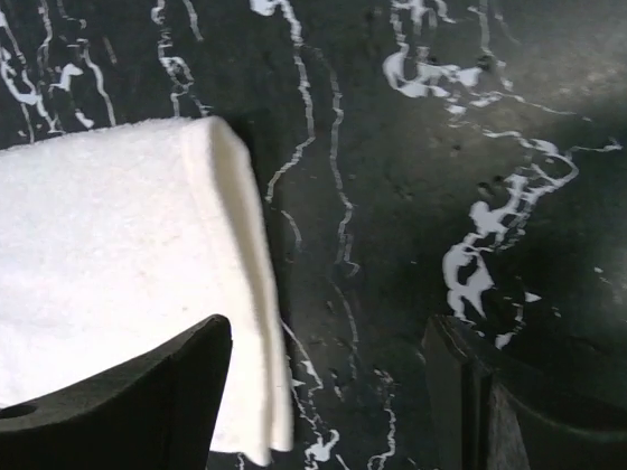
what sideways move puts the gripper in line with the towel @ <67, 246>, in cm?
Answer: 13.1 cm left.
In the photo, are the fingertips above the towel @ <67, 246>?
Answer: No.
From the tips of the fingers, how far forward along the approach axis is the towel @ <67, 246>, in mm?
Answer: Around 81 mm forward.
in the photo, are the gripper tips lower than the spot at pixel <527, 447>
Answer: No.
